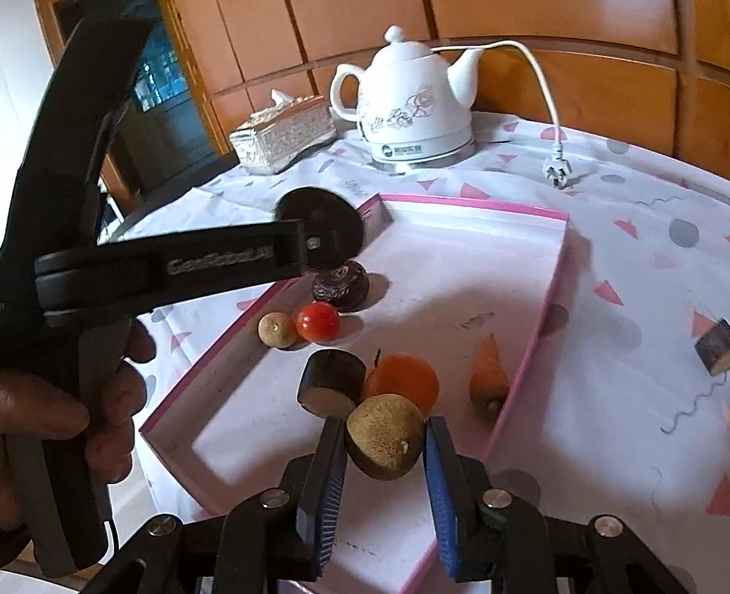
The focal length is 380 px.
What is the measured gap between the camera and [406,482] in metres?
0.171

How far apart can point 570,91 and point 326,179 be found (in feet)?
1.200

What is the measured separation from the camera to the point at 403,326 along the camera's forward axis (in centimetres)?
25.5

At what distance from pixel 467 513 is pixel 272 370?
203 mm

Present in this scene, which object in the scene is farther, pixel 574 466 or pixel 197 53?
pixel 197 53

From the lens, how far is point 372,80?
0.431 meters

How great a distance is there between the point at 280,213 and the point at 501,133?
42.0cm

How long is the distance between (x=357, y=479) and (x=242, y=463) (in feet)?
0.244

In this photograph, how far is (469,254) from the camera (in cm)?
29.8

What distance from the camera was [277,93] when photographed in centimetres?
62.8

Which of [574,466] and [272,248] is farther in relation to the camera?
[574,466]

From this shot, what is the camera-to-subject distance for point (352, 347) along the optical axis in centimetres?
25.2

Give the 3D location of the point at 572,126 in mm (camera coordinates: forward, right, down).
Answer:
(425, 283, -243)

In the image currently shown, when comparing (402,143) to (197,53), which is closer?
(402,143)

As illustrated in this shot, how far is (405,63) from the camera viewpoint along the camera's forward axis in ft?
1.330

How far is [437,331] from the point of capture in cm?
24.3

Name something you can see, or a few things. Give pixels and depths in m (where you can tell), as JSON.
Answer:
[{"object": "pink tray", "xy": [532, 325]}, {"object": "red tomato-like fruit", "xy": [318, 322], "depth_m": 0.250}, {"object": "tablecloth", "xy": [697, 510]}, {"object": "dark round fruit", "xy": [341, 284], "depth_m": 0.271}, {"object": "small tan fruit", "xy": [276, 330], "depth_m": 0.254}, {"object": "brown kiwi-like fruit", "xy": [385, 438], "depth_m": 0.106}]

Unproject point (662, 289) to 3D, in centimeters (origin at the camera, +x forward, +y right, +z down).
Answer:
(22.5, 23.0, -1.1)
